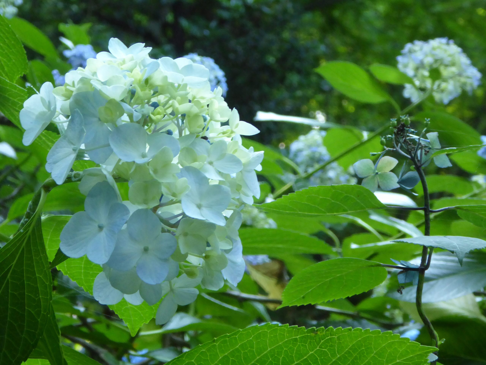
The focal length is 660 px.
What size is the white petal at pixel 234,264 along its longest edge?
(1) 10 inches (2) 2 inches (3) 5 inches (4) 1 inch
-> (4)
The sunlit leaf at pixel 332,281 is how far from the camera?
(1) 18 inches (2) 8 inches
-> (1)
